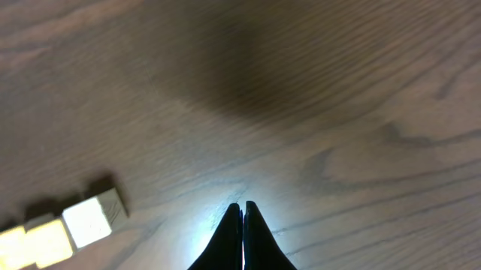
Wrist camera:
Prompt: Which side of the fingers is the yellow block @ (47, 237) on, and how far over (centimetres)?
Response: left by 15 cm

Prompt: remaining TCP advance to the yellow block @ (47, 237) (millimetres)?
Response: 63 mm

